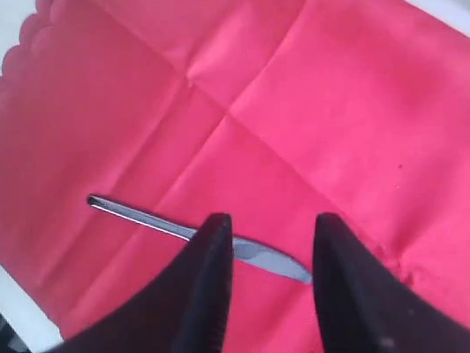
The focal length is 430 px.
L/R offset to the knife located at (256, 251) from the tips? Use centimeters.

1.1 cm left, roughly.

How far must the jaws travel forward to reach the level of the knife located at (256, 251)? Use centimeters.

Roughly 17.8 cm.

